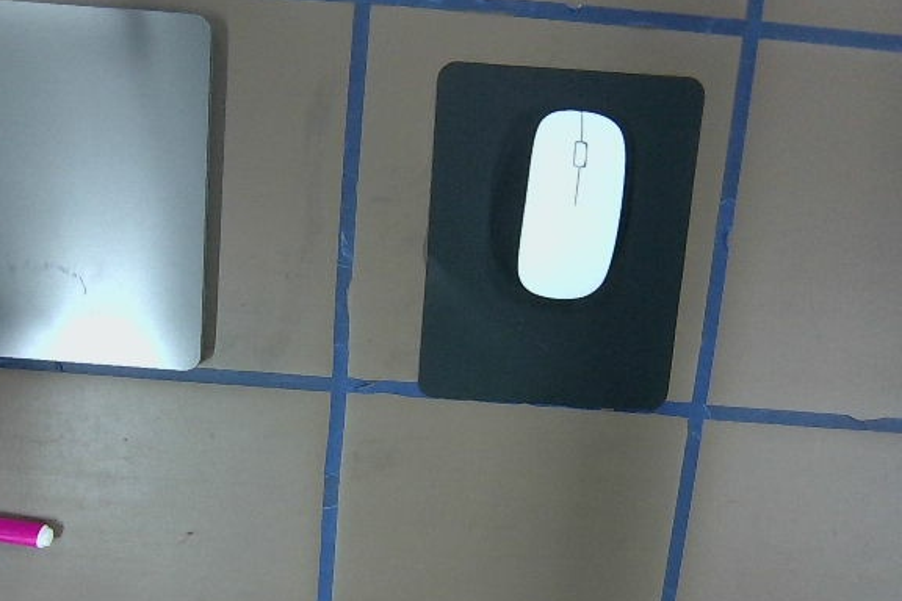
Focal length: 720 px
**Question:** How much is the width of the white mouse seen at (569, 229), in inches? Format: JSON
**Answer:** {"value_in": 2.3}

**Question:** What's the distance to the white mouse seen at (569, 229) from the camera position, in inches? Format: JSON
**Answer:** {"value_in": 17.4}

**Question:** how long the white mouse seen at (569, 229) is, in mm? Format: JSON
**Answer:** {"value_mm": 112}

